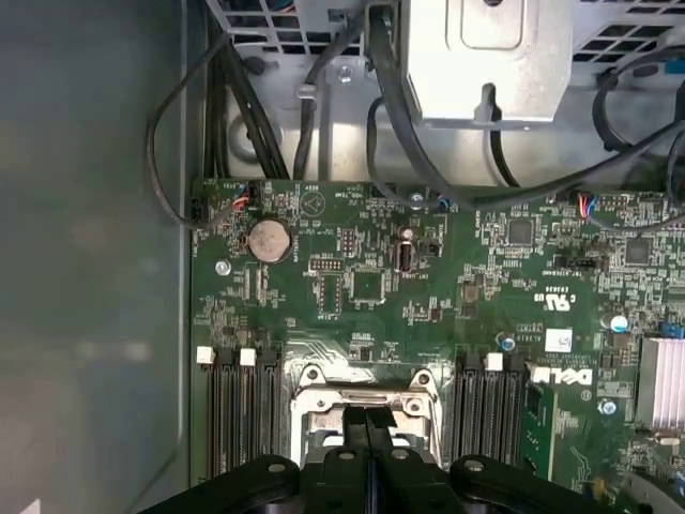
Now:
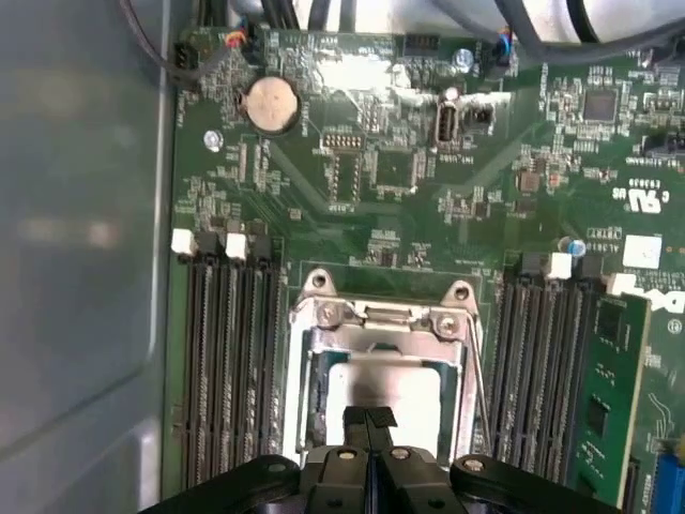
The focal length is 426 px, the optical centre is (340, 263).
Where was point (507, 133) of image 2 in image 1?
[452, 255]
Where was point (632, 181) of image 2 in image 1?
[547, 288]
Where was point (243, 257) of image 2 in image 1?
[252, 364]
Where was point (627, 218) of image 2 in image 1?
[546, 316]
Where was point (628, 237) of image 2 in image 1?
[548, 330]
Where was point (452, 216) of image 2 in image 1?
[413, 320]
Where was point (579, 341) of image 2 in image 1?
[515, 411]
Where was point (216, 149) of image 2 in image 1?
[225, 274]
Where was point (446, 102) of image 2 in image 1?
[404, 241]
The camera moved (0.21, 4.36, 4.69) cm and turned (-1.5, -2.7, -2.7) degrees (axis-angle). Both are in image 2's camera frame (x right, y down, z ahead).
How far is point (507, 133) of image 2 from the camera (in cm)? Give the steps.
Match in image 1: (452, 255)
Lens distortion: small
Corrected for the turn = (452, 255) rotated by (1.5, 2.7, 2.7) degrees = (474, 249)
Shift in y = 249 - 133 = 116 px
Pixels from centre = 249 - 263 = -14 px
Depth = (focal length * move down - pixels from centre * move ahead) / shift = (426 * 4.36 - (-14) * 4.69) / 116 = (1857.36 - (-65.66)) / 116 = 1923.02 / 116 = 16.6 cm
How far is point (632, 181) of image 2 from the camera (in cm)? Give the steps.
Match in image 1: (547, 288)
Lens distortion: small
Corrected for the turn = (547, 288) rotated by (1.5, 2.7, 2.7) degrees = (571, 288)
Shift in y = 288 - 181 = 107 px
Pixels from centre = 288 - 263 = 25 px
Depth = (focal length * move down - pixels from centre * move ahead) / shift = (426 * 4.36 - 25 * 4.69) / 107 = (1857.36 - 117.25) / 107 = 1740.11 / 107 = 16.3 cm
